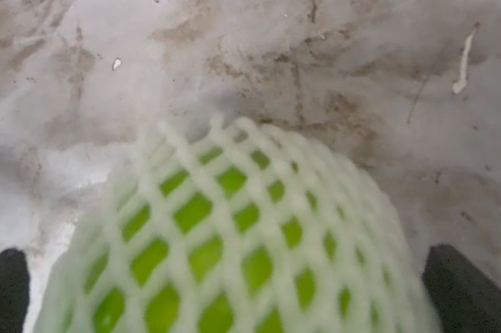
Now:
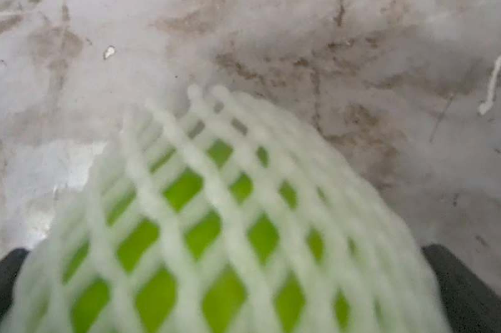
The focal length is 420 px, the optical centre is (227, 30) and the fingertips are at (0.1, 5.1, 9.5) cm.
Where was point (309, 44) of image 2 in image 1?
[287, 41]
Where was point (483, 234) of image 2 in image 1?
[468, 210]
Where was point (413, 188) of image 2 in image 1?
[395, 168]
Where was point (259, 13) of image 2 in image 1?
[241, 17]
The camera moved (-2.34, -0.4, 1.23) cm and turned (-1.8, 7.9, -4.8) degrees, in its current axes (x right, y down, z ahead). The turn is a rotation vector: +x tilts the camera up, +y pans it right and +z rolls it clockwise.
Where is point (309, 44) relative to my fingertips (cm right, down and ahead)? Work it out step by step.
Match in image 1: (287, 41)
Lens distortion: small
Corrected for the turn = (287, 41) rotated by (1.8, -7.9, 4.8) degrees = (228, 30)
Disparity in x = 228 - 309 = -81 px
Pixels from centre = 228 - 227 = 1 px
Depth = (focal length * move right - pixels from centre * move ahead) / disparity = (420 * (-2.34) - 1 * 1.23) / (-81) = (-982.8 - 1.23) / (-81) = -984.03 / (-81) = 12.1 cm
Right of the camera = (x - centre x) * depth / focal length = (309 - 227) * 12.1 / 420 = 2.4 cm
Down from the camera = (y - centre y) * depth / focal length = (44 - 30) * 12.1 / 420 = 0.4 cm
Offset = (right, down, depth) - fingertips = (2.4, 0.4, 12.1) - (0.1, 5.1, 9.5) = (2.3, -4.7, 2.6) cm
Between the fingers? no
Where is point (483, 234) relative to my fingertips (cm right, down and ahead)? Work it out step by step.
Match in image 1: (468, 210)
Lens distortion: small
Corrected for the turn = (468, 210) rotated by (1.8, -7.9, 4.8) degrees = (380, 200)
Disparity in x = 380 - 483 = -103 px
Pixels from centre = 380 - 227 = 153 px
Depth = (focal length * move right - pixels from centre * move ahead) / disparity = (420 * (-2.34) - 153 * 1.23) / (-103) = (-982.8 - 188.19) / (-103) = -1170.99 / (-103) = 11.4 cm
Right of the camera ~ 6.9 cm
Down from the camera ~ 5.2 cm
Offset = (right, down, depth) - fingertips = (6.9, 5.2, 11.4) - (0.1, 5.1, 9.5) = (6.8, 0.1, 1.9) cm
Between the fingers? no
